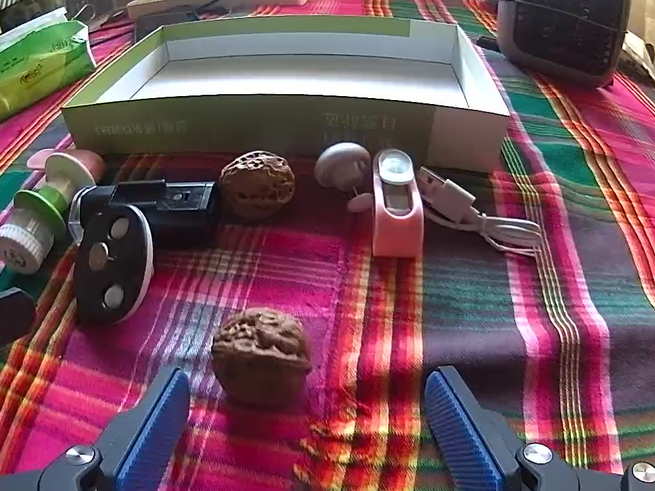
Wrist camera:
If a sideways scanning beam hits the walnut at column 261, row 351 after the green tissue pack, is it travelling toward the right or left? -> right
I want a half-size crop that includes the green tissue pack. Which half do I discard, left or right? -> right
